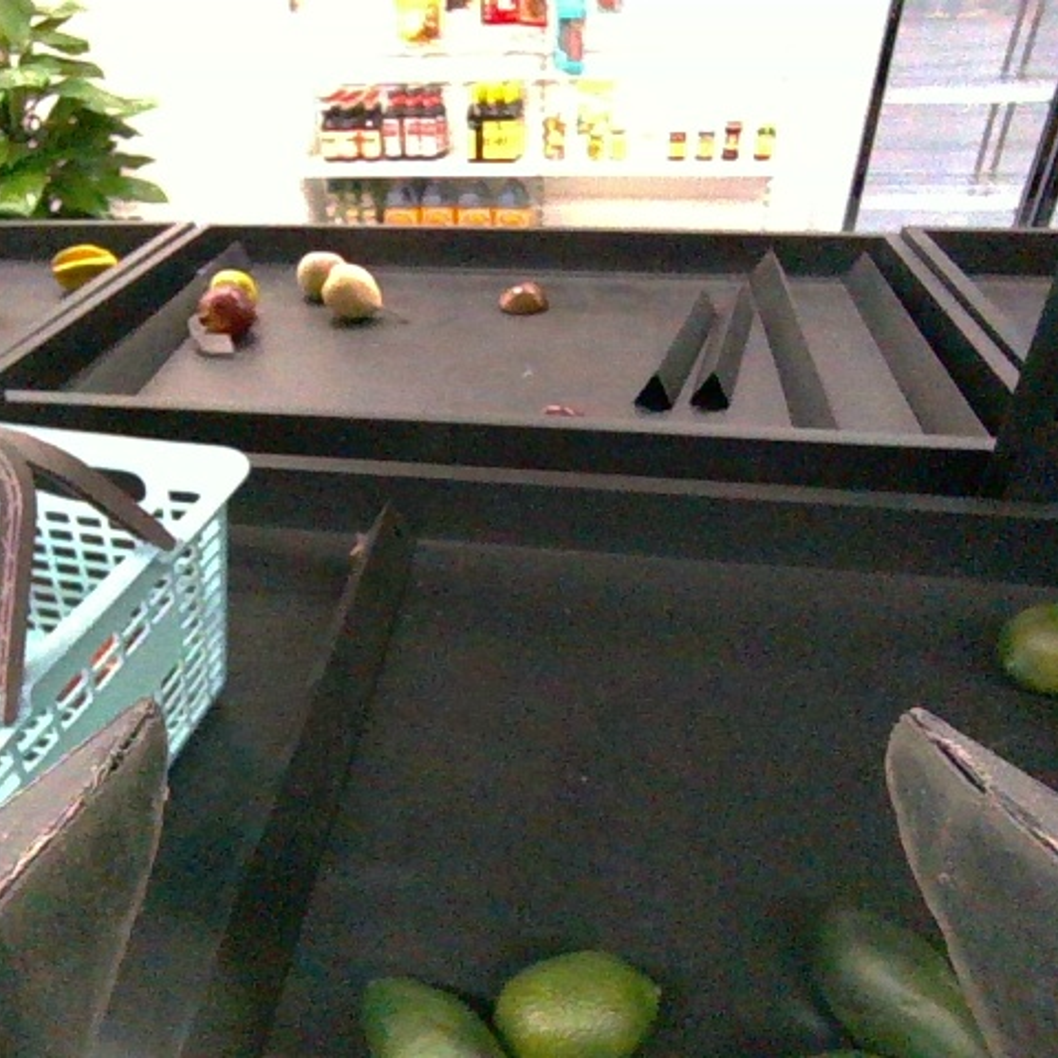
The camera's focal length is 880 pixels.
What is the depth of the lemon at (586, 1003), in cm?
45.1
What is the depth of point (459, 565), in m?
0.835
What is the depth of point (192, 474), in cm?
55.9
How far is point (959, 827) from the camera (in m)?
0.086
